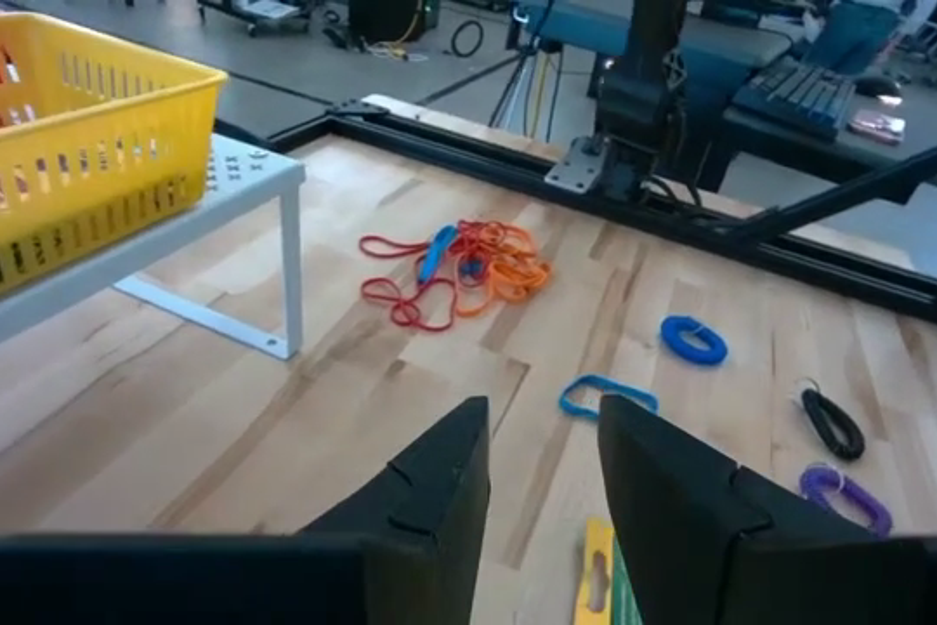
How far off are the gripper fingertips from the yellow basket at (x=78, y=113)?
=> I estimate 18.4 cm.
